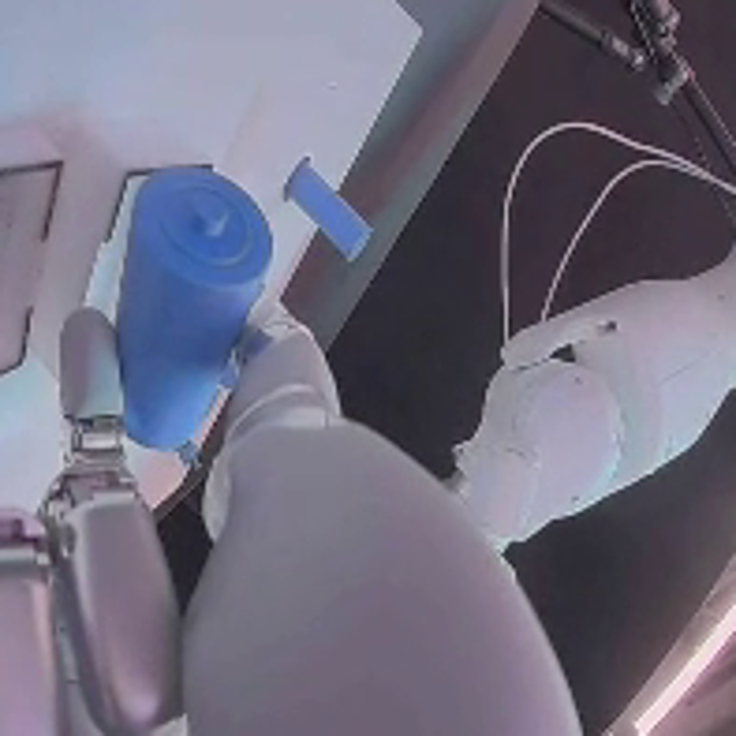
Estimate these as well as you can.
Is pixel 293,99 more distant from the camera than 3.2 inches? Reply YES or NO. YES.
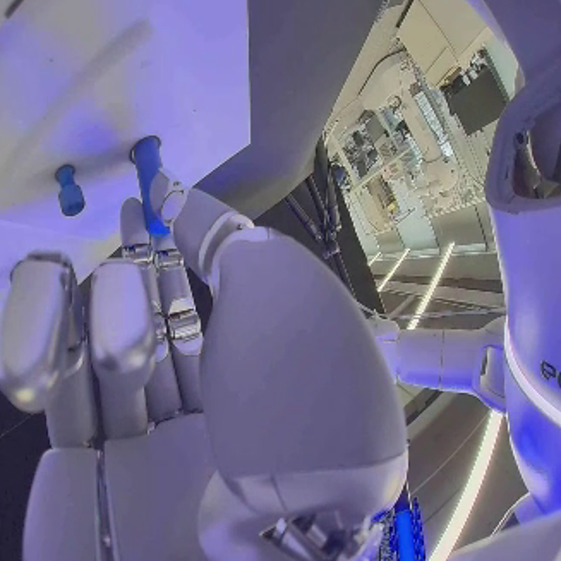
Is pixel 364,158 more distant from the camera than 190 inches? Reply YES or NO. NO.
